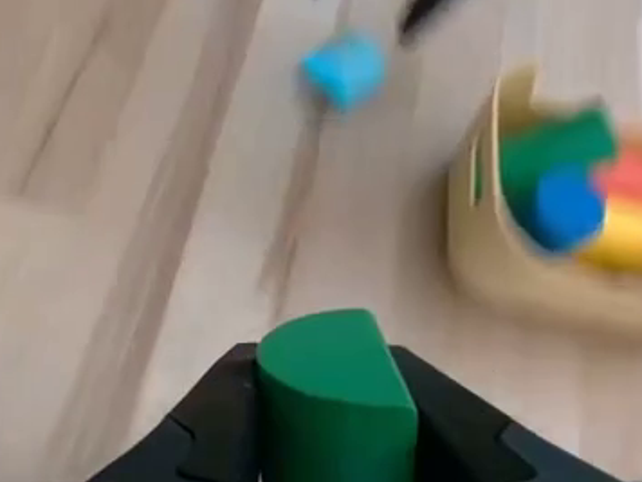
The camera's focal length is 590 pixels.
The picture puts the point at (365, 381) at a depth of 84 mm.
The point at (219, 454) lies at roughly 64 mm from the camera.
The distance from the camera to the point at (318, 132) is 294 mm.
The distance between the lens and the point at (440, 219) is 294 mm.
